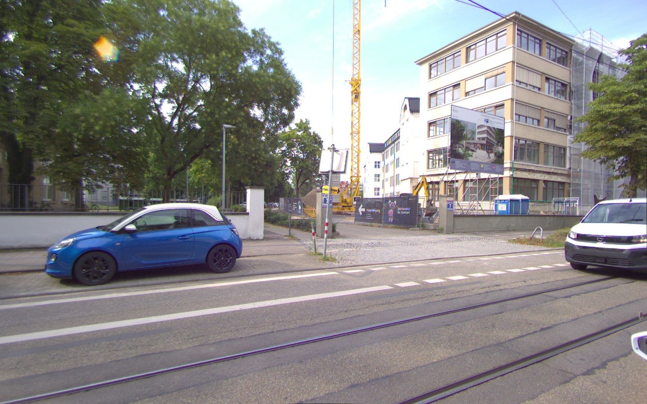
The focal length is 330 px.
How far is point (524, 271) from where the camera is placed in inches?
296

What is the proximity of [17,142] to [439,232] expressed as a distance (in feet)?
76.5

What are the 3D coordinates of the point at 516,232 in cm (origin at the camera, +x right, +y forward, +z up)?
(1051, 1828, -147)

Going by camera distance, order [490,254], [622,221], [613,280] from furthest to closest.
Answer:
[490,254]
[622,221]
[613,280]

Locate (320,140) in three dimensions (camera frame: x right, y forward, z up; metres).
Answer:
(-0.79, 45.49, 8.44)

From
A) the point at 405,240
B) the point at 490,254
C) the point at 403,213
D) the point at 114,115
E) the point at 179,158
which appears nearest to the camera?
the point at 490,254

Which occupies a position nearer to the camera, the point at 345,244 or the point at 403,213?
the point at 345,244

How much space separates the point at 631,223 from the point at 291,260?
8.31m

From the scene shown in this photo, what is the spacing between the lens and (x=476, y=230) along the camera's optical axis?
18263mm

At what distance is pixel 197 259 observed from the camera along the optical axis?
7.05m

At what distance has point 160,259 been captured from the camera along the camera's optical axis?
670cm

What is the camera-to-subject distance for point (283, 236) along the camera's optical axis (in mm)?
13035

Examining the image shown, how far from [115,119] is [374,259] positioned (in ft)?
43.1

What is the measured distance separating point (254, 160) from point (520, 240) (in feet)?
45.3

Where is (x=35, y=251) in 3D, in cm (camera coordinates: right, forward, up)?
(-752, 858, -117)

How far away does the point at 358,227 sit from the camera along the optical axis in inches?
737

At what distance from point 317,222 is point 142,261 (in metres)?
8.08

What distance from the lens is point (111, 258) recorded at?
6.27 meters

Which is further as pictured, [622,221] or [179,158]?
[179,158]

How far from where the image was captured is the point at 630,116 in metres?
17.6

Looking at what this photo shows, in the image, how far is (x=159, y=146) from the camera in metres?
17.4

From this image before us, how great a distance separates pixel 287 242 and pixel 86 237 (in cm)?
635

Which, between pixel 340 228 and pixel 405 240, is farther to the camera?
pixel 340 228
